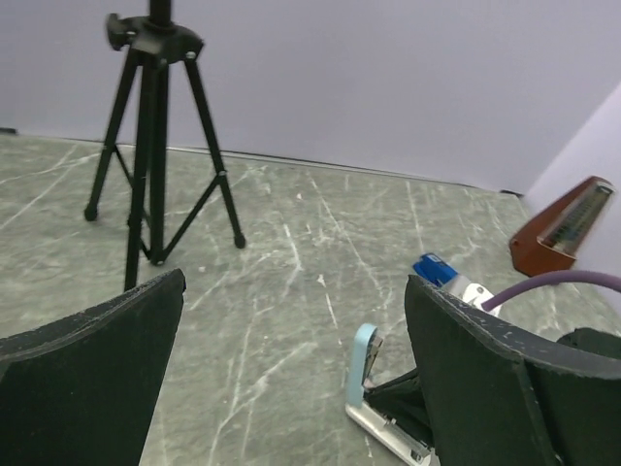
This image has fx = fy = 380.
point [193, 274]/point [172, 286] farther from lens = Point [193, 274].
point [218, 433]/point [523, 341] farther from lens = Point [218, 433].
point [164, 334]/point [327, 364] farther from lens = Point [327, 364].
